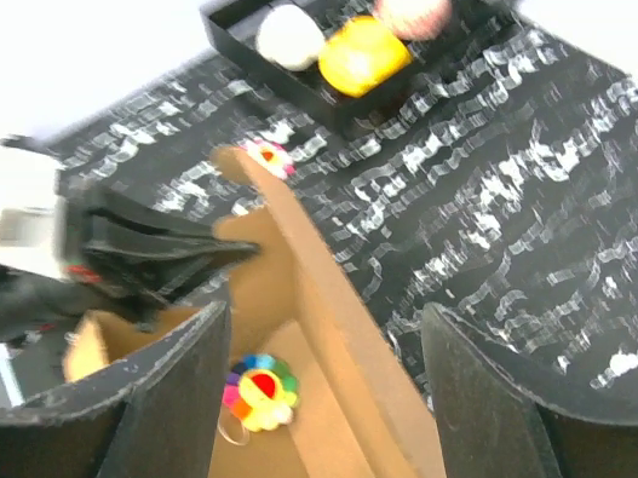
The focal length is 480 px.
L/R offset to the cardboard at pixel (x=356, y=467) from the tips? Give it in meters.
right: 0.024m
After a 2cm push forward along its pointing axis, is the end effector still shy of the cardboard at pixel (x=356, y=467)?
yes
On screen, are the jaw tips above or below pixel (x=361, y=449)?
above
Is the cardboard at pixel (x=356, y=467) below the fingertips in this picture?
yes
